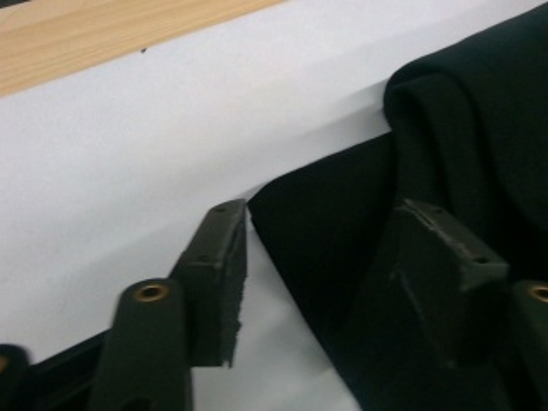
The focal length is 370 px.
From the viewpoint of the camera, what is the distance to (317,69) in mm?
211

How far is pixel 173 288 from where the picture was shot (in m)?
0.070

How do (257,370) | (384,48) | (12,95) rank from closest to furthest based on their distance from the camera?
(257,370) → (12,95) → (384,48)

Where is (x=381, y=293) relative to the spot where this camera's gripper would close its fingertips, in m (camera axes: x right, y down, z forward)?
(0.028, 0.028, 0.035)

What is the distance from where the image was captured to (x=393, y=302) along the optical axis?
14.7 centimetres

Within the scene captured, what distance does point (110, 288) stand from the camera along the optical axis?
15.4 centimetres

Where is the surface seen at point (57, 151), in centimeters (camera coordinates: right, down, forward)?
(-10.2, -2.6, 18.0)

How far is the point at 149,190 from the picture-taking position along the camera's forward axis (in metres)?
0.174

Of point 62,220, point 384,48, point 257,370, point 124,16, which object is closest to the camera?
point 257,370

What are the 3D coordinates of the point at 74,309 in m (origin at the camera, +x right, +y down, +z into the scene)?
(-0.079, 0.041, 0.150)

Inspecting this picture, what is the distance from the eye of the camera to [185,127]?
7.46 inches

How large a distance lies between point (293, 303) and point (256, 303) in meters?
0.016

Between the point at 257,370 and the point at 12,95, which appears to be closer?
the point at 257,370

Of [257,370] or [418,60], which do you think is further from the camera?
[418,60]

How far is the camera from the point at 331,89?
205 millimetres

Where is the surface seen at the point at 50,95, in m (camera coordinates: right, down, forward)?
(-0.114, -0.056, 0.194)

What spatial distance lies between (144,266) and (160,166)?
0.159 ft

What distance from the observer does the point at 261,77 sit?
206 mm

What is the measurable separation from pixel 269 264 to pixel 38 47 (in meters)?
0.205

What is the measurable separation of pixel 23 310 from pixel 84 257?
0.094ft

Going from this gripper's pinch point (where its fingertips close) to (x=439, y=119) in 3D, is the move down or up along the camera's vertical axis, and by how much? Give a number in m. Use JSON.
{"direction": "up", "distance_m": 0.043}

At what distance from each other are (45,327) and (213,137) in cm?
10.8

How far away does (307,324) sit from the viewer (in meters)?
0.151

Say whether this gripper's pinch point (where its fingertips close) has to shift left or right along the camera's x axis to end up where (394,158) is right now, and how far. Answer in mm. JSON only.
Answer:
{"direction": "right", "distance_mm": 37}

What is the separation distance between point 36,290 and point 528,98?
22.6 cm

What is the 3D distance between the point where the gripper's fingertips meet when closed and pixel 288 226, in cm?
4.4

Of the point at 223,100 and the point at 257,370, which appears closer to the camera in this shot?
the point at 257,370
